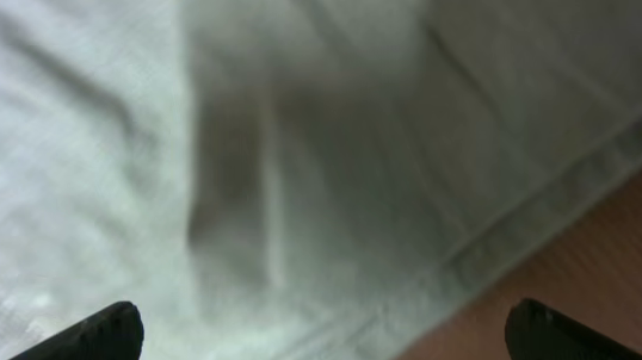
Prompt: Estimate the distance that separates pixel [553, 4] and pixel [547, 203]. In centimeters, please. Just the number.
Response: 5.9

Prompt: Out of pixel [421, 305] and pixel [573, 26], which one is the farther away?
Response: pixel [421, 305]

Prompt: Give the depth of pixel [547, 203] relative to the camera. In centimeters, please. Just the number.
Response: 12.2

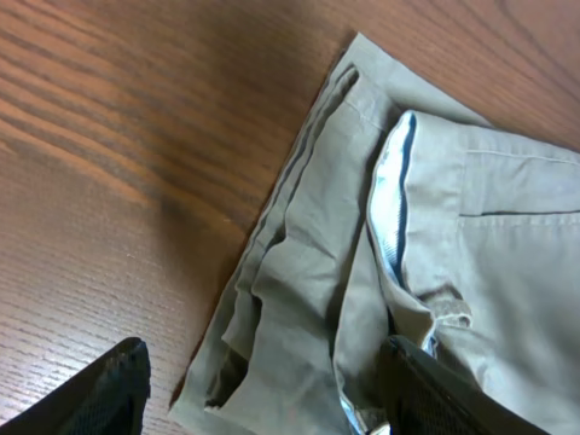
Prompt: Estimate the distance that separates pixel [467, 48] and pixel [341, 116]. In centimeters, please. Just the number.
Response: 11.7

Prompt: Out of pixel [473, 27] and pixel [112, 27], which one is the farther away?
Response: pixel [473, 27]

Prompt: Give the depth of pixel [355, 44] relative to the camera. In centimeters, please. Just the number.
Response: 25.7

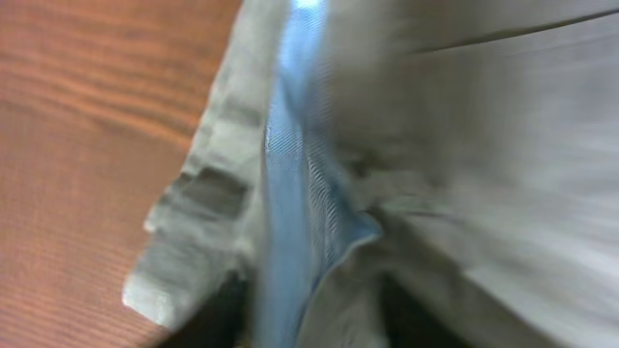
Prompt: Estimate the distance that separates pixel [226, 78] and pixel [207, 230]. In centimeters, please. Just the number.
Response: 7.6

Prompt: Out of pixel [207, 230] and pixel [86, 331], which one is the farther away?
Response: pixel [86, 331]

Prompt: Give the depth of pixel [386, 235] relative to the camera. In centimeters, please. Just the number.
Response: 14.3

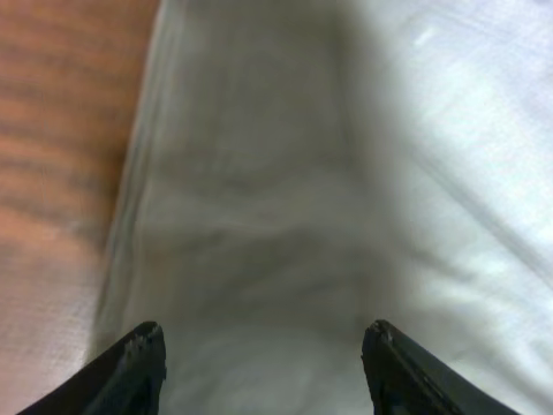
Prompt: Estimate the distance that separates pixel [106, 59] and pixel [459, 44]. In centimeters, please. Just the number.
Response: 12.4

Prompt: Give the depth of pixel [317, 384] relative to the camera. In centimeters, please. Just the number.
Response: 12.6

